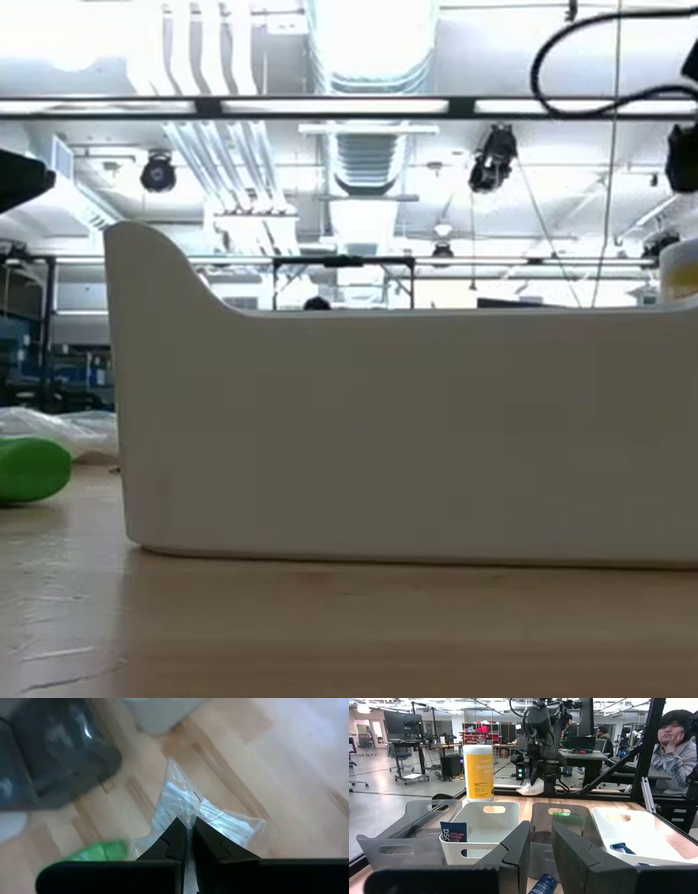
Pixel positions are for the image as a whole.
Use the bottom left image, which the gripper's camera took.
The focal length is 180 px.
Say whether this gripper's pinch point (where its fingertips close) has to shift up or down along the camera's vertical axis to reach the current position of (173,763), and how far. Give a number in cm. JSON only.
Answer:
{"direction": "up", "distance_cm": 5.8}

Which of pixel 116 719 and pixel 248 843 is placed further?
pixel 116 719

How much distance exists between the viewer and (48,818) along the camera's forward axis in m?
0.23

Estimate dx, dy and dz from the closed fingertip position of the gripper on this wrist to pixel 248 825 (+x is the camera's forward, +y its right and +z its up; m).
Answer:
(0.089, 0.073, -0.016)

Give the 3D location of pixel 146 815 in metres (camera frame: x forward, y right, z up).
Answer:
(0.214, -0.032, -0.025)

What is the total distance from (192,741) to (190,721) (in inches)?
1.05

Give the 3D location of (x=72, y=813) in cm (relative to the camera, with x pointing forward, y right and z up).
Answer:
(22.6, -12.9, -2.4)

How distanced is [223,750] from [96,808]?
17.3 cm

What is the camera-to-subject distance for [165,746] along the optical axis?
0.23 metres

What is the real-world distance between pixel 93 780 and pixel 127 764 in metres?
0.05

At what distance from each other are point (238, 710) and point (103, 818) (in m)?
0.22

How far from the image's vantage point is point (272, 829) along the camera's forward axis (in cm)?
19.5

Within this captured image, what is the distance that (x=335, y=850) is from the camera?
0.18 m

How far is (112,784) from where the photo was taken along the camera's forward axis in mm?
226

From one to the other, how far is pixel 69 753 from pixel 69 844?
0.396ft

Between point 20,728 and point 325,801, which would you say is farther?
point 20,728

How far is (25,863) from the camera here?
222 mm

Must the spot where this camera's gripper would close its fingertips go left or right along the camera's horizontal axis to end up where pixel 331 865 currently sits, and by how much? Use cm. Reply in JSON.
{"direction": "right", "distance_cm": 2.1}

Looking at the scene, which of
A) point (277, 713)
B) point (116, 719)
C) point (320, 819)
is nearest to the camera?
point (320, 819)

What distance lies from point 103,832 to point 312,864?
8.53 inches

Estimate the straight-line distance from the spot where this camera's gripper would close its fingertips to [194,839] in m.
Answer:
0.02

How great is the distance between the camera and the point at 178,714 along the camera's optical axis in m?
0.22

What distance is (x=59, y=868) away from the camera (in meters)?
0.04

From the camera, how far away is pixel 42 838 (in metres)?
0.23

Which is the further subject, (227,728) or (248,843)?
(227,728)

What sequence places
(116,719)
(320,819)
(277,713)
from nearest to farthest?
(320,819) → (277,713) → (116,719)

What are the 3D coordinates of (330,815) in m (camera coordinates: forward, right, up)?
(0.191, 0.170, -0.023)
